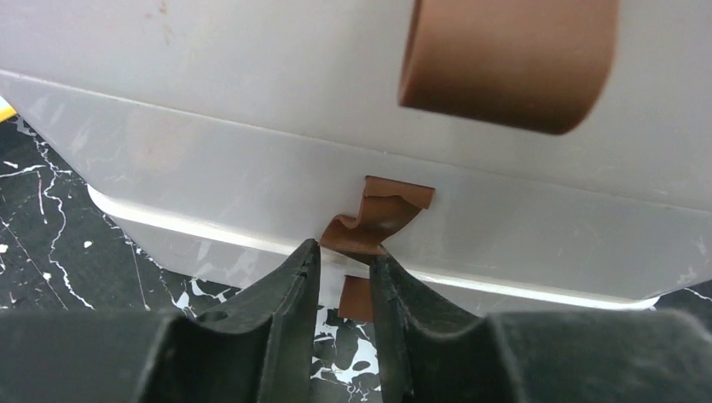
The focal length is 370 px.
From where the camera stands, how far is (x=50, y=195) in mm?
238

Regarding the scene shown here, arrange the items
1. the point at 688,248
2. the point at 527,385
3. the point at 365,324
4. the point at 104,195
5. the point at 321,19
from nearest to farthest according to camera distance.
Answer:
the point at 527,385, the point at 321,19, the point at 688,248, the point at 104,195, the point at 365,324

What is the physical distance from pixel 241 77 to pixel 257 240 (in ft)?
0.276

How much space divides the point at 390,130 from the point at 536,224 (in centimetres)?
5.9

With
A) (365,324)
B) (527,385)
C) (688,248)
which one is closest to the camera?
(527,385)

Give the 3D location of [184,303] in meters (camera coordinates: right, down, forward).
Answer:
(-0.101, 0.061, 0.215)

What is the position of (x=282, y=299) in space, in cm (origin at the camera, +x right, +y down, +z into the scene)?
(-1.7, 2.3, 8.5)

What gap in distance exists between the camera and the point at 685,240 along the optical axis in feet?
0.372

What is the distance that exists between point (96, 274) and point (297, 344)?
19.3 centimetres

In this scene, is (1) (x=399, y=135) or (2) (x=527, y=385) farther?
(1) (x=399, y=135)

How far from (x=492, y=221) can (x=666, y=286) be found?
8.5 centimetres

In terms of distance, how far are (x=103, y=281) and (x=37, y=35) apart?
17.8 centimetres

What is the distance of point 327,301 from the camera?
0.667ft

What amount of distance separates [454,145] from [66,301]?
0.775 feet

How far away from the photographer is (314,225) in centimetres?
13.5

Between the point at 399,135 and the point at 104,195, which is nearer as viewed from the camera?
the point at 399,135

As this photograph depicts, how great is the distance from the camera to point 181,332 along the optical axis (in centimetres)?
3.5

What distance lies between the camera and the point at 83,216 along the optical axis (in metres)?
0.234

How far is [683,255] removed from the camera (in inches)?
4.75

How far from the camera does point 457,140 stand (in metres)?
0.089

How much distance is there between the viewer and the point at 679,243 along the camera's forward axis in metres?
0.115

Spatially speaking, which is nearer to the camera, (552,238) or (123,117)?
(123,117)

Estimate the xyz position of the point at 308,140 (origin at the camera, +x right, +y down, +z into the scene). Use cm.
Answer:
(-1.2, -1.6, 9.6)
